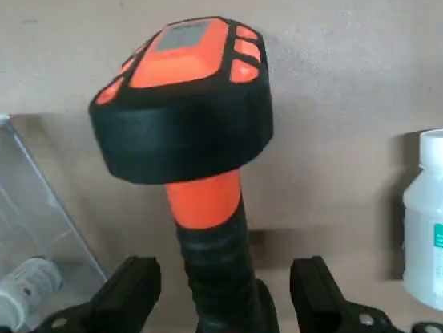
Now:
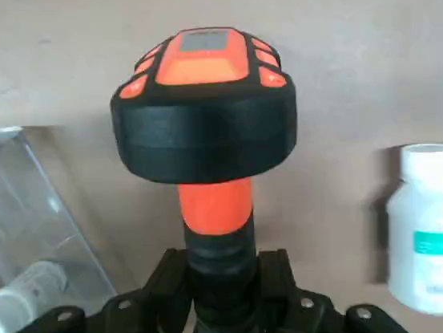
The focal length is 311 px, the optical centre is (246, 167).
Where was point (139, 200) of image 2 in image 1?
[137, 193]
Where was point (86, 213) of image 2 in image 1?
[80, 207]
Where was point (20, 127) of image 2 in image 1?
[8, 116]
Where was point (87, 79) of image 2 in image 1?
[78, 63]
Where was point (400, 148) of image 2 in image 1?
[418, 133]
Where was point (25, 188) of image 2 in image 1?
[14, 181]
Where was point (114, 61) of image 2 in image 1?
[107, 43]
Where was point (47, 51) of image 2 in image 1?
[34, 33]
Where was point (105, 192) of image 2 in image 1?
[100, 184]
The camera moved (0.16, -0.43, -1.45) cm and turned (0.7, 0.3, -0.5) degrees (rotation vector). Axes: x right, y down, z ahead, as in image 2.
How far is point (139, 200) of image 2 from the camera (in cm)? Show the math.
In image 1: (137, 193)
Lens distortion: small
Corrected for the turn = (137, 193) rotated by (-0.7, -0.3, 0.5) degrees = (135, 196)
Disparity in x = 135 - 139 = -4 px, too small to triangulate
Depth ≈ 21.8 cm
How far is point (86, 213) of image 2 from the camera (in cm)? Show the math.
In image 1: (80, 207)
Lens distortion: small
Corrected for the turn = (80, 207) rotated by (-0.7, -0.3, 0.5) degrees = (77, 210)
Disparity in x = 77 - 86 = -9 px, too small to triangulate
Depth ≈ 22.1 cm
